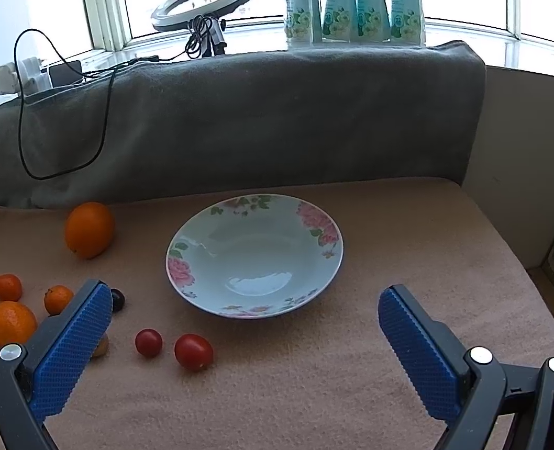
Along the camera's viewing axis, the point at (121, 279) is 33.4 cm out.
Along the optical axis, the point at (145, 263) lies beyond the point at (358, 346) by 9.9 cm.
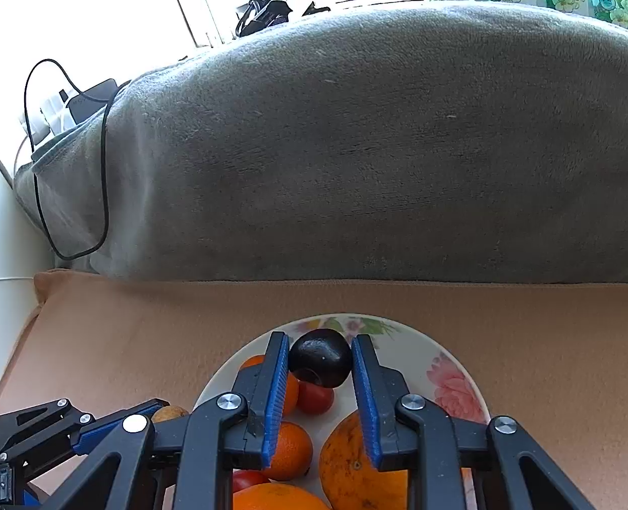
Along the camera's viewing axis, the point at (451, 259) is 18.9 cm out.
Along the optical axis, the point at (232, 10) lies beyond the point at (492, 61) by 62.1 cm.
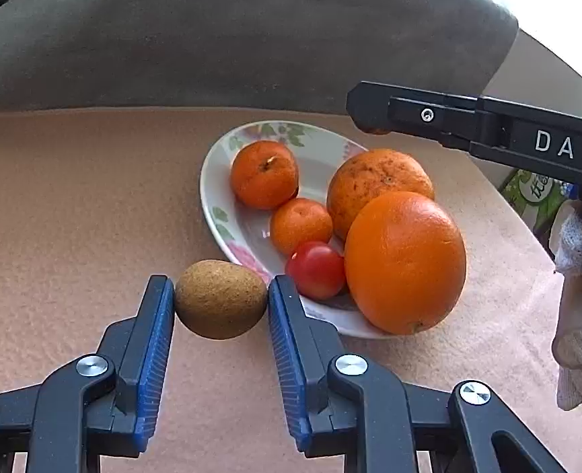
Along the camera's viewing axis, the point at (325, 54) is 31.9 cm out.
